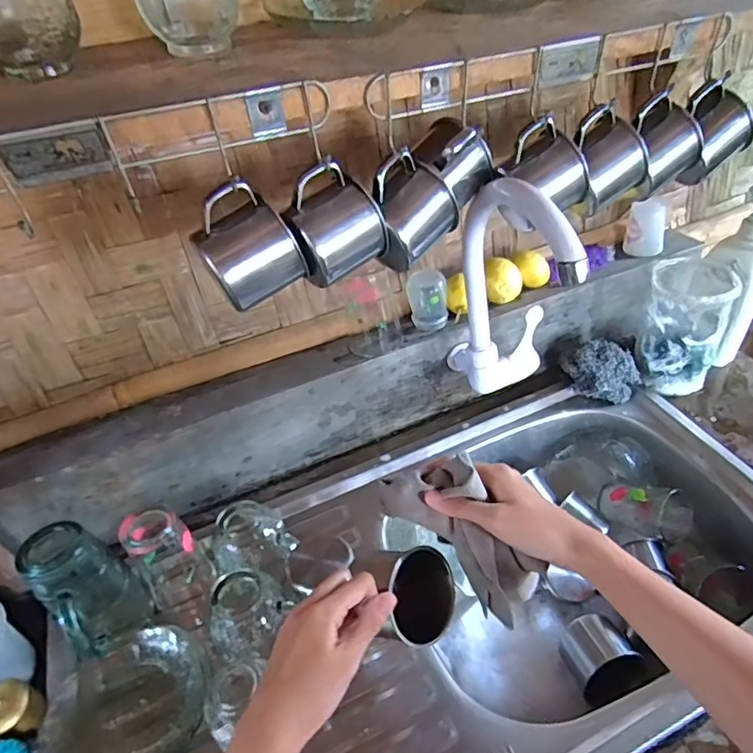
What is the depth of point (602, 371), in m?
0.73
